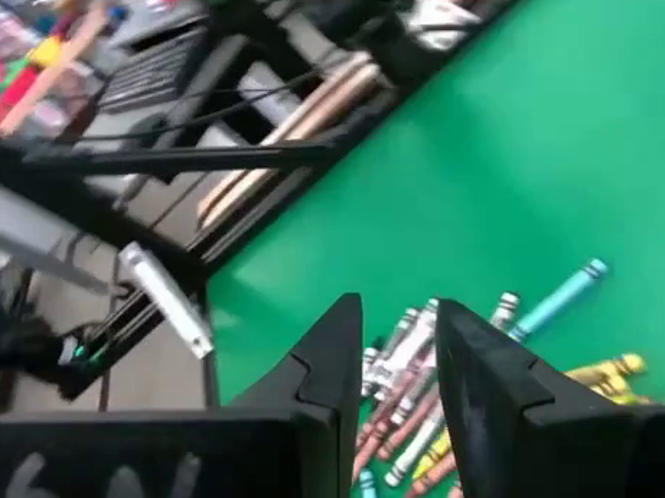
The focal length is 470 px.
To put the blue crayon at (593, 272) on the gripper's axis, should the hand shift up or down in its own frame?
down
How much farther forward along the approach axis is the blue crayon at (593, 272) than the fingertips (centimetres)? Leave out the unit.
18.0
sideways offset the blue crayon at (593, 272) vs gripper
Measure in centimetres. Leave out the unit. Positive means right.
14.6
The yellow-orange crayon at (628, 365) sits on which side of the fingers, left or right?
right
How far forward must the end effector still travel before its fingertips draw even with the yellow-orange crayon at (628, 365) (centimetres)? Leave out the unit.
12.5
